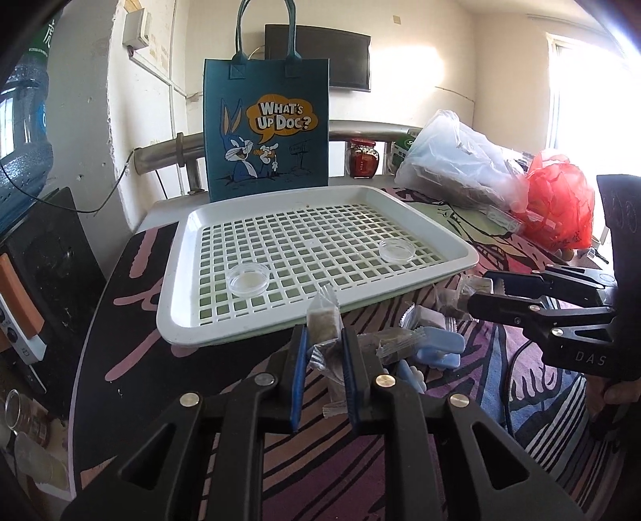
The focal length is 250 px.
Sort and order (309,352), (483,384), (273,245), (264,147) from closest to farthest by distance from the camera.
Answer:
(309,352)
(483,384)
(273,245)
(264,147)

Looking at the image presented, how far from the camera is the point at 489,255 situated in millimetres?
302

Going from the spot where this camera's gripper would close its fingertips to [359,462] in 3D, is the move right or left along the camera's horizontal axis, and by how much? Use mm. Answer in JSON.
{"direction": "right", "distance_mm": 22}

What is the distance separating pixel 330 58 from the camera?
1.175 meters

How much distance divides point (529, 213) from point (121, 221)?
0.805 m

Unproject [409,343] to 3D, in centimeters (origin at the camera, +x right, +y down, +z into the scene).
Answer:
(5.9, 5.1, 15.5)

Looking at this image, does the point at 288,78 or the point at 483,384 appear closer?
the point at 483,384

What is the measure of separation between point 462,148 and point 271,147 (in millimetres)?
387

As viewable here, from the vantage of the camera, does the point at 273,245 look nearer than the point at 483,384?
No

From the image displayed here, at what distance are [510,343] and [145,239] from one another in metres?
0.488

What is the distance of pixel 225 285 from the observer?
222mm

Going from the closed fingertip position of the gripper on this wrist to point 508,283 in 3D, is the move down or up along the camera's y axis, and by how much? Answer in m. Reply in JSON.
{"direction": "up", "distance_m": 0.023}

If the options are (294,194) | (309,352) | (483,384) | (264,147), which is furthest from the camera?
(264,147)

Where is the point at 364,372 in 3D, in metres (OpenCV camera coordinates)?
(0.015, 0.038, 0.083)

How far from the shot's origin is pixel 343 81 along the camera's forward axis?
4.252 feet

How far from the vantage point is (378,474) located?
10.3cm

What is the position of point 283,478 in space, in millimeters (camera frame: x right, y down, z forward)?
(-22, 119, 101)

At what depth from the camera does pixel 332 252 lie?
0.273 m

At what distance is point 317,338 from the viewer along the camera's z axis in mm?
118

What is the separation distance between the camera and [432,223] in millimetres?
292

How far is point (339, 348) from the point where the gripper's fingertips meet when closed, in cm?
1.9

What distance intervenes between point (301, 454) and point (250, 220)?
0.992ft

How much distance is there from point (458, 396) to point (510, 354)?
16.3 centimetres

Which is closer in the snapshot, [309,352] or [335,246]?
[309,352]

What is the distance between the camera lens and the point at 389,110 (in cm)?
157.4

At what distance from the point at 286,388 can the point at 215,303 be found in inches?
5.89

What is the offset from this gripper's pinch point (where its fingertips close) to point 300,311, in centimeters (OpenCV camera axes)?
(-1.4, -0.6, 3.1)
